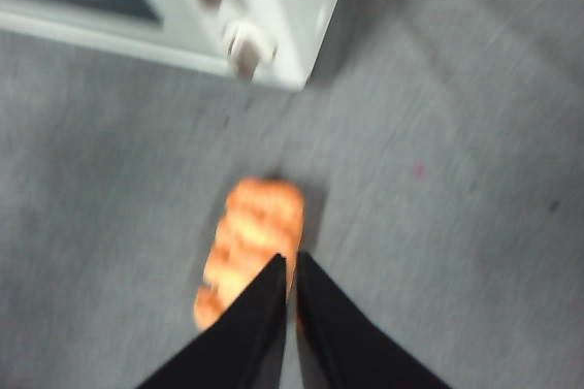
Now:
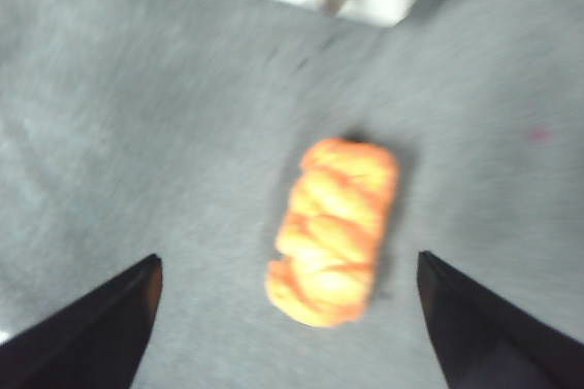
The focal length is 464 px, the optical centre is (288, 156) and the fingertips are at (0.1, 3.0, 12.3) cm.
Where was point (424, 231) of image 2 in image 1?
[330, 256]
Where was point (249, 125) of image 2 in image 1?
[179, 175]
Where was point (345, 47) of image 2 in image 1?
[262, 107]
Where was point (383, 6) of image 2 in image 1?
[287, 73]
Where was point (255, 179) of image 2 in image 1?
[185, 220]
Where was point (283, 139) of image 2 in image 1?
[210, 185]
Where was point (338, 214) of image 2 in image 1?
[256, 244]
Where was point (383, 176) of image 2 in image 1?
[293, 210]
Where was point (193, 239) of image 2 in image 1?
[127, 281]
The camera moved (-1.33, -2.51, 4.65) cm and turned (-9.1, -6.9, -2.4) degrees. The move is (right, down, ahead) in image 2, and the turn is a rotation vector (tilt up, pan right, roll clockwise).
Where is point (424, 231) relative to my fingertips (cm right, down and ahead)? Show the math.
In image 1: (330, 256)
Lens distortion: small
Corrected for the turn = (330, 256) rotated by (9.1, 6.9, 2.4) degrees = (383, 185)
Parallax in y = 185 - 231 = -46 px
Pixels from centre = 185 - 156 = 29 px
Depth = (focal length × move down - pixels from centre × move ahead) / parallax = (464 × (-2.51) - 29 × 4.65) / (-46) = (-1164.64 - 134.85) / (-46) = -1299.49 / (-46) = 28.2 cm
Right of the camera = (x - centre x) × depth / focal length = (424 - 288) × 28.2 / 464 = 8.3 cm
Down from the camera = (y - centre y) × depth / focal length = (231 - 156) × 28.2 / 464 = 4.6 cm
Offset = (right, down, depth) - fingertips = (8.3, 4.6, 28.2) - (0.1, 3.0, 12.3) = (8.2, 1.6, 15.9) cm
Between the fingers? no
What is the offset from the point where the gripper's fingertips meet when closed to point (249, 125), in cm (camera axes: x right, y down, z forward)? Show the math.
In image 1: (179, 175)
Lens distortion: small
Corrected for the turn = (179, 175) rotated by (9.1, 6.9, 2.4) degrees = (237, 98)
Parallax in y = 98 - 125 = -27 px
Pixels from centre = 98 - 156 = -58 px
Depth = (focal length × move down - pixels from centre × move ahead) / parallax = (464 × (-2.51) - (-58) × 4.65) / (-27) = (-1164.64 - (-269.7)) / (-27) = -894.94 / (-27) = 33.1 cm
Right of the camera = (x - centre x) × depth / focal length = (249 - 288) × 33.1 / 464 = -2.8 cm
Down from the camera = (y - centre y) × depth / focal length = (125 - 156) × 33.1 / 464 = -2.2 cm
Offset = (right, down, depth) - fingertips = (-2.8, -2.2, 33.1) - (0.1, 3.0, 12.3) = (-2.9, -5.2, 20.8) cm
Between the fingers? no
